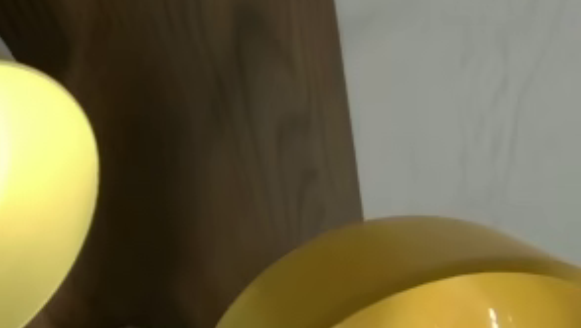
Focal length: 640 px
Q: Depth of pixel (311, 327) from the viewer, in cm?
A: Its depth is about 7.2 centimetres.
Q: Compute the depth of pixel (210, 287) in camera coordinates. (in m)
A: Maybe 0.552 metres.
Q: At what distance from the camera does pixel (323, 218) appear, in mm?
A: It's roughly 704 millimetres from the lens.
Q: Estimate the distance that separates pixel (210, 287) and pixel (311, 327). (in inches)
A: They're about 19.4 inches apart.
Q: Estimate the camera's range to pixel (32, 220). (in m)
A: 0.251 metres.
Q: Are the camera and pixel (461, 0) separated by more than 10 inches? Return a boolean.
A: True
